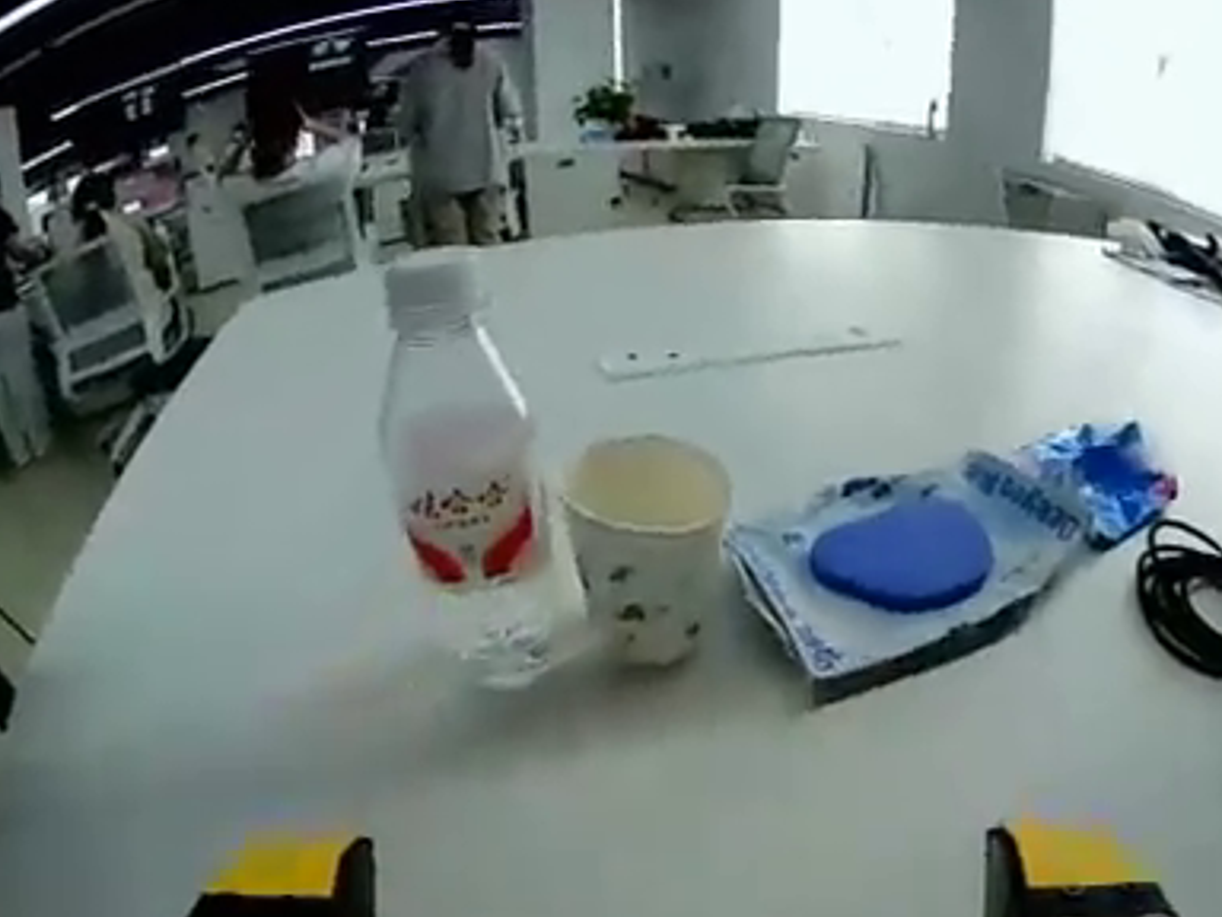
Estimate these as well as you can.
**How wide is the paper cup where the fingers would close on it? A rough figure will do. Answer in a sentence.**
The span of the paper cup from edge to edge is 2 in.

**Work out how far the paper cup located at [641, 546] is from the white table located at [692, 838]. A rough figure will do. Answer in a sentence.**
The white table lies at a distance from the paper cup of about 4 in.

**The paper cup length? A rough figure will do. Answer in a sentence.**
Tip to tip, the paper cup measures about 4 in.

